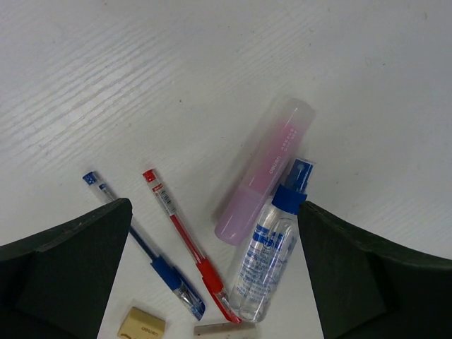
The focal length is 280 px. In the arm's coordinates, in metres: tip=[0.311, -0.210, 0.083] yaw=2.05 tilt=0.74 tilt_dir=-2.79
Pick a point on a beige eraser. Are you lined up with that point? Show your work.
Beige eraser: pixel (141, 326)
Going straight down, the gripper lands at: (206, 183)
Offset right in the image ~ -0.053 m
Offset up in the image ~ -0.115 m
Image right, in the arm's axes = (cos(yaw), sin(yaw)) = (cos(2.05), sin(2.05)) = (-0.461, 0.887)
Image up, in the arm's axes = (-sin(yaw), cos(yaw)) = (-0.887, -0.461)
Move = offset right * image right + offset up * image up = -0.053 * (-0.461, 0.887) + (-0.115) * (-0.887, -0.461) = (0.126, 0.006) m
Target = tip + move = (0.311, -0.210) + (0.126, 0.006) = (0.437, -0.204) m
Distance to move = sqrt(0.126**2 + 0.006**2) = 0.126 m
Lined up (within 0.02 m)? 0.126 >= 0.02, so no
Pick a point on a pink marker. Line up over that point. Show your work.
Pink marker: pixel (265, 173)
Going straight down, the gripper lands at: (206, 183)
Offset right in the image ~ 0.041 m
Offset up in the image ~ 0.010 m
Image right, in the arm's axes = (cos(yaw), sin(yaw)) = (cos(2.05), sin(2.05)) = (-0.461, 0.887)
Image up, in the arm's axes = (-sin(yaw), cos(yaw)) = (-0.887, -0.461)
Move = offset right * image right + offset up * image up = 0.041 * (-0.461, 0.887) + 0.010 * (-0.887, -0.461) = (-0.028, 0.032) m
Target = tip + move = (0.311, -0.210) + (-0.028, 0.032) = (0.283, -0.178) m
Distance to move = sqrt((-0.028)**2 + 0.032**2) = 0.043 m
Lined up before the move (within 0.02 m)? 0.043 >= 0.02, so no
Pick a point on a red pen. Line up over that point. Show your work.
Red pen: pixel (187, 244)
Going straight down, the gripper lands at: (206, 183)
Offset right in the image ~ -0.015 m
Offset up in the image ~ -0.047 m
Image right, in the arm's axes = (cos(yaw), sin(yaw)) = (cos(2.05), sin(2.05)) = (-0.461, 0.887)
Image up, in the arm's axes = (-sin(yaw), cos(yaw)) = (-0.887, -0.461)
Move = offset right * image right + offset up * image up = -0.015 * (-0.461, 0.887) + (-0.047) * (-0.887, -0.461) = (0.049, 0.008) m
Target = tip + move = (0.311, -0.210) + (0.049, 0.008) = (0.360, -0.202) m
Distance to move = sqrt(0.049**2 + 0.008**2) = 0.050 m
Lined up before the move (within 0.02 m)? 0.050 >= 0.02, so no
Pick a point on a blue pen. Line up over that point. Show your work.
Blue pen: pixel (141, 240)
Going straight down, the gripper lands at: (206, 183)
Offset right in the image ~ -0.051 m
Offset up in the image ~ -0.044 m
Image right, in the arm's axes = (cos(yaw), sin(yaw)) = (cos(2.05), sin(2.05)) = (-0.461, 0.887)
Image up, in the arm's axes = (-sin(yaw), cos(yaw)) = (-0.887, -0.461)
Move = offset right * image right + offset up * image up = -0.051 * (-0.461, 0.887) + (-0.044) * (-0.887, -0.461) = (0.063, -0.025) m
Target = tip + move = (0.311, -0.210) + (0.063, -0.025) = (0.374, -0.235) m
Distance to move = sqrt(0.063**2 + (-0.025)**2) = 0.068 m
Lined up before the move (within 0.02 m)? 0.068 >= 0.02, so no
